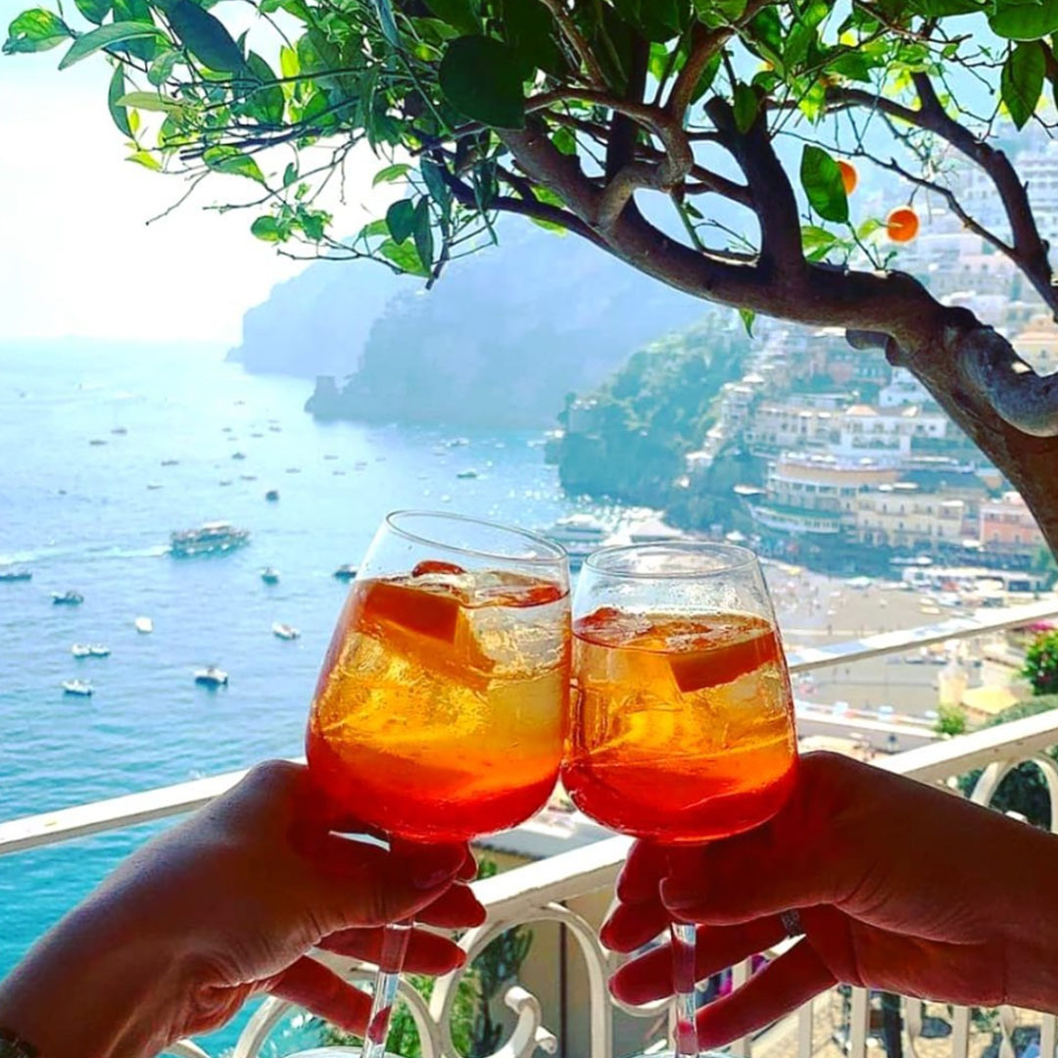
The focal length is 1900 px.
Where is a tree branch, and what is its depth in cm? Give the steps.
Pixel: (763, 187)
Endpoints: (718, 96), (796, 272)
Span in the image = √((796 - 718)² + (272 - 96)²) = 193 px
Actual span ≈ 21.7 cm
Distance = focal length · actual span / span in the image = 1900 · 21.7 / 193 = 213.6 cm
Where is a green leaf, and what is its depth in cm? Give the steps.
Pixel: (106, 39)
Endpoints: (60, 61), (156, 25)
Span in the image = √((156 - 60)² + (61 - 25)²) = 103 px
Actual span ≈ 9.2 cm
Distance = focal length · actual span / span in the image = 1900 · 9.2 / 103 = 169.7 cm
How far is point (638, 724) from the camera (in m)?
1.798
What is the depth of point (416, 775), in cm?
174.7
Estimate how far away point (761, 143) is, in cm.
214.2
